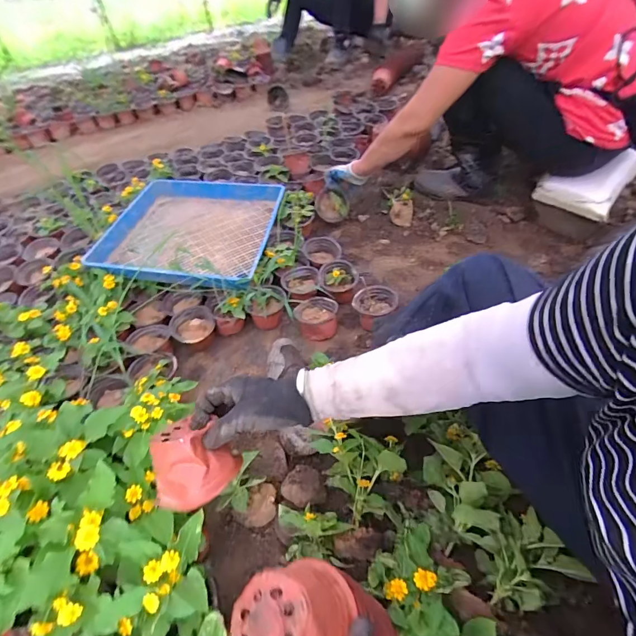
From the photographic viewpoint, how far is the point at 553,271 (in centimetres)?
98.7

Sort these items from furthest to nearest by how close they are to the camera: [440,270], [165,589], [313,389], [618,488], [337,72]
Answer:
[337,72] → [440,270] → [165,589] → [313,389] → [618,488]

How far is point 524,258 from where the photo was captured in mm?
1026

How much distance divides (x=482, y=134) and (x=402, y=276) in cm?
40.8

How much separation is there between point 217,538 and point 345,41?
7.797ft

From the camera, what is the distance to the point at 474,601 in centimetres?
51.6

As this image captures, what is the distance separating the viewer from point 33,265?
1108 mm

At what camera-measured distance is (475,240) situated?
1084 mm

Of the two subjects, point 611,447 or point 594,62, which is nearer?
point 611,447

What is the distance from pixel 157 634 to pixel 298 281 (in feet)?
2.372

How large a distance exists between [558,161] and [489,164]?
0.616ft

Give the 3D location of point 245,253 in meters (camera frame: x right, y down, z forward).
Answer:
(-0.194, -0.172, 1.023)

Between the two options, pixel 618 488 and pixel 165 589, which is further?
pixel 165 589

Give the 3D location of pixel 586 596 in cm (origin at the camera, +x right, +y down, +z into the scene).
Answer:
(36.5, 37.7, 52.2)

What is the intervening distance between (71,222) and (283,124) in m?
0.850

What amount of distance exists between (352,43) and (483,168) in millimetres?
1501

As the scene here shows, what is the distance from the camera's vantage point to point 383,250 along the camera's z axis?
1.094 metres

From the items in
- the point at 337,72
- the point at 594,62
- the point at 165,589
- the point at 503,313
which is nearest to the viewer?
the point at 503,313

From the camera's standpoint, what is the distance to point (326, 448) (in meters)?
0.633

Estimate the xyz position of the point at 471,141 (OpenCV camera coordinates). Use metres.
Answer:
(0.400, -0.458, 0.998)

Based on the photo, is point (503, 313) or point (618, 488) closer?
point (618, 488)

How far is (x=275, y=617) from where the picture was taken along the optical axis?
0.992 feet

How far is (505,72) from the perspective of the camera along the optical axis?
2.776 ft
